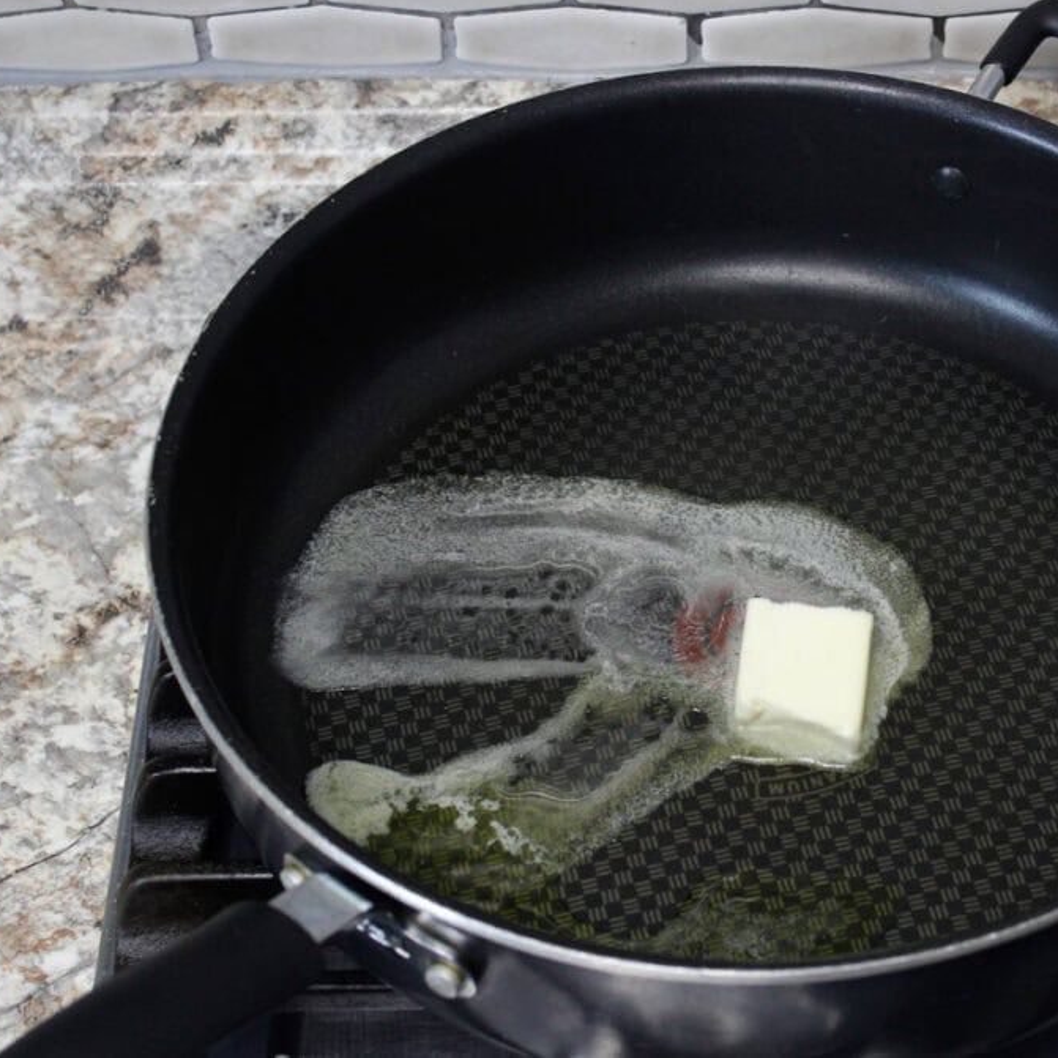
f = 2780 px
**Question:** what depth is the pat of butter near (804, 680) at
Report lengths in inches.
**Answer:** Around 29.8 inches

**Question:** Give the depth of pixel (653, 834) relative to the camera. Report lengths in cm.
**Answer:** Around 75.0 centimetres

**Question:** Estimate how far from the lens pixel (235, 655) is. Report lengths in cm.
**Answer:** Around 78.8 centimetres

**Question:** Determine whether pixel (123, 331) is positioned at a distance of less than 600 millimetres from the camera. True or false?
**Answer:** False

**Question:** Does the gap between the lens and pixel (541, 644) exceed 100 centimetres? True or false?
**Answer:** False

